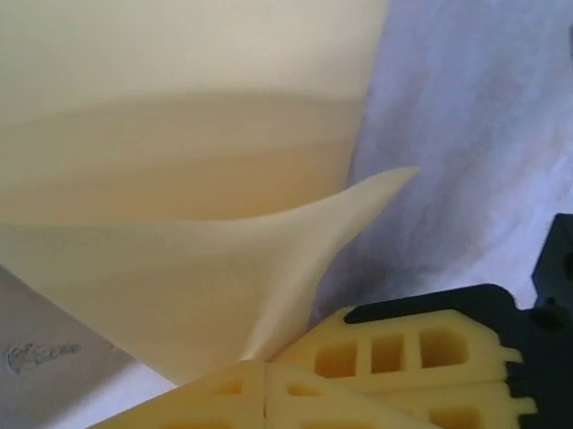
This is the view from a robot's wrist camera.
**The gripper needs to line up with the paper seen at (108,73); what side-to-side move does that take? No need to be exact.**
Left: 1 inch

